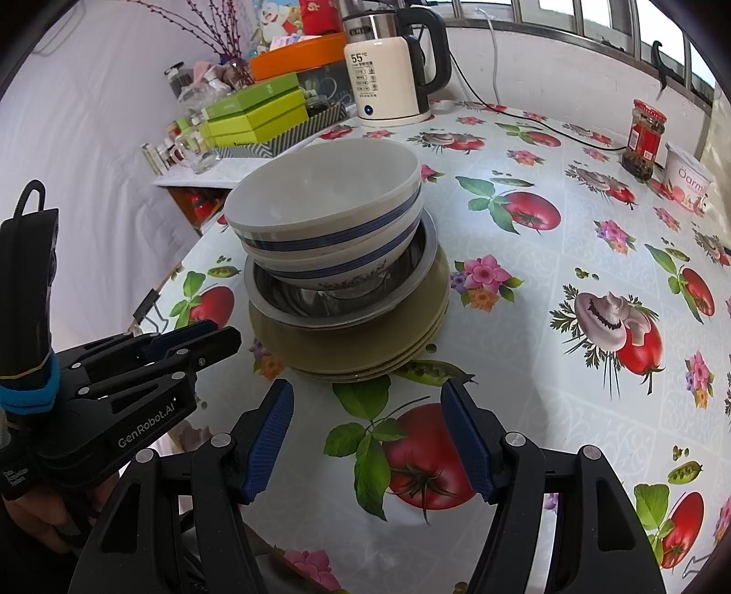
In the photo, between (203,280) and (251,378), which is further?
(203,280)

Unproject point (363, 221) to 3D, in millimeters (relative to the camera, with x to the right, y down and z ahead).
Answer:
(-1, -37, 112)

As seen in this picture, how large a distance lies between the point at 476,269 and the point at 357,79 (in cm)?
42.8

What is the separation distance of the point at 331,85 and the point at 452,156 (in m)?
0.45

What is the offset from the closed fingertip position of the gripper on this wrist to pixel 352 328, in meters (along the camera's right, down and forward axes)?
(-0.009, -0.025, 0.041)

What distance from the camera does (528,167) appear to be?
0.29 m

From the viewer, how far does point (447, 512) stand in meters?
0.13

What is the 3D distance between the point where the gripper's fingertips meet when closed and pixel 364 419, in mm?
53

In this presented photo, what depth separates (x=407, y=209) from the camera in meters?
0.12

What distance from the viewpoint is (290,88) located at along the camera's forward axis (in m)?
0.43

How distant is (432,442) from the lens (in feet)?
0.51

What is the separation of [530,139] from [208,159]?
706 millimetres

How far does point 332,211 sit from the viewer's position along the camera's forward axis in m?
0.17

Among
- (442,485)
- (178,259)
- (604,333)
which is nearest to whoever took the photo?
(442,485)

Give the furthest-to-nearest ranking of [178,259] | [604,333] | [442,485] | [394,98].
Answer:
[178,259]
[394,98]
[604,333]
[442,485]

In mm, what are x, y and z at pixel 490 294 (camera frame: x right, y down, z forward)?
(97, -12, 202)

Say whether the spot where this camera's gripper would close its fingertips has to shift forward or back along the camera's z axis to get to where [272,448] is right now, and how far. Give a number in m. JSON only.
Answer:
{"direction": "back", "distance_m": 0.042}

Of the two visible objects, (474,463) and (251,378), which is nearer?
(474,463)

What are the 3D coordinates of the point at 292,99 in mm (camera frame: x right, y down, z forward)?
(-152, -442, 453)

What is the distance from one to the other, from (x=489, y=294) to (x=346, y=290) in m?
0.12

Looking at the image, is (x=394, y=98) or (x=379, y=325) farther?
(x=394, y=98)

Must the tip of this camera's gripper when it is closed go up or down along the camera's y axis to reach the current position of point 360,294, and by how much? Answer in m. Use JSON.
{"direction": "up", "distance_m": 0.046}

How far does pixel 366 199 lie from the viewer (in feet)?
0.52

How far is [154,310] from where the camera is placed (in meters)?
0.29

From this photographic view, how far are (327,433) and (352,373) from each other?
4.8cm

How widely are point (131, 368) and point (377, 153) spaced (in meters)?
0.21

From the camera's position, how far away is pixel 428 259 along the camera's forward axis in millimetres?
155
